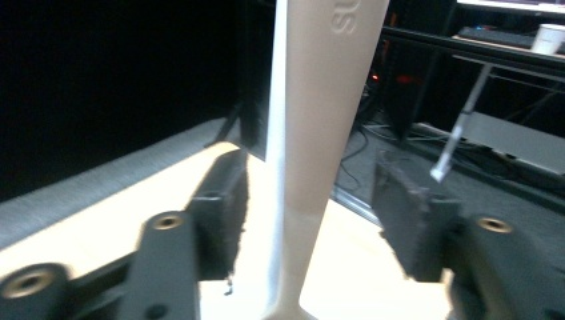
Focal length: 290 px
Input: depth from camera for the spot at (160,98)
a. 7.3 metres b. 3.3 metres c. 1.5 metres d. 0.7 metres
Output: c
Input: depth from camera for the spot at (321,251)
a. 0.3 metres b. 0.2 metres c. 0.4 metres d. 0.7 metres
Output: c
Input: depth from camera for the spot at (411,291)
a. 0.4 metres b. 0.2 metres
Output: a
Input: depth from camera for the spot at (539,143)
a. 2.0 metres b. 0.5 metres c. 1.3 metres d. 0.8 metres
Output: c
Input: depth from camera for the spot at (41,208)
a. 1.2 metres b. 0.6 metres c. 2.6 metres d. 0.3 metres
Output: a
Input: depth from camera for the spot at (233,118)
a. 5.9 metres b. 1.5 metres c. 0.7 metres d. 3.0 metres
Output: b
